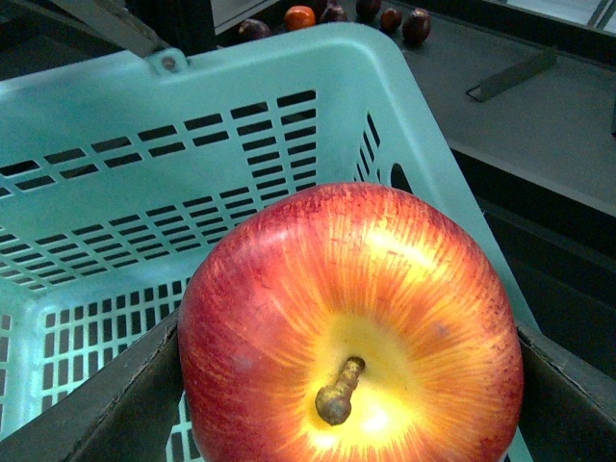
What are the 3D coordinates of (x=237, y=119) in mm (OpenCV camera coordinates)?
(-45, -74, 244)

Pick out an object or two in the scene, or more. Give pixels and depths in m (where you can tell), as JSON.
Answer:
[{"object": "red apple", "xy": [351, 328], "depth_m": 0.071}, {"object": "grey ledge", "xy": [539, 126]}]

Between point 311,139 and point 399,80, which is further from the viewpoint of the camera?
point 311,139

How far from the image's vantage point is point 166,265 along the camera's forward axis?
13.60 inches

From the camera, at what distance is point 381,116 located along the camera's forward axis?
208 mm

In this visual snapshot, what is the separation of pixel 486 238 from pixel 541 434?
0.272ft

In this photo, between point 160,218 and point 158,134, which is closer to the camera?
point 158,134

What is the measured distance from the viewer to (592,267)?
0.58 metres

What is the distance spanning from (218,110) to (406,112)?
113mm

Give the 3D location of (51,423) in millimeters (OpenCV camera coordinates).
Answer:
(-41, 30, 60)

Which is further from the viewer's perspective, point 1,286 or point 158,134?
point 1,286

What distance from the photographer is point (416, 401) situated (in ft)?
0.23

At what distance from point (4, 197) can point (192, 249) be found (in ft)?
0.46

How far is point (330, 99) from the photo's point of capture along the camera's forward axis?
0.25m

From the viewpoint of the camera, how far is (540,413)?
79 millimetres

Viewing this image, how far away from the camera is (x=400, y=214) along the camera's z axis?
72 millimetres

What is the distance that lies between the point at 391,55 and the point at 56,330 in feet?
1.12

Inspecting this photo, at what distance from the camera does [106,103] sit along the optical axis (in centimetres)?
21.1
